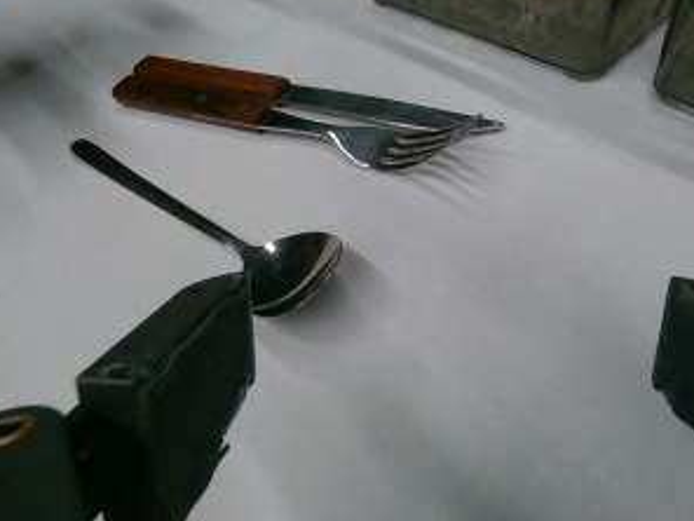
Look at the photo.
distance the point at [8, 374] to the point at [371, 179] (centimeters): 15.0
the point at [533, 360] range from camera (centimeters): 14.4
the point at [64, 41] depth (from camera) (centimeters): 35.6
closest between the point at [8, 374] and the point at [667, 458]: point at [667, 458]
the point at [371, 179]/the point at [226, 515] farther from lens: point at [371, 179]
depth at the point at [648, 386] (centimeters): 13.0
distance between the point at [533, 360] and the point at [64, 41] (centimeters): 36.4
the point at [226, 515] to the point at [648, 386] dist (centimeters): 12.1
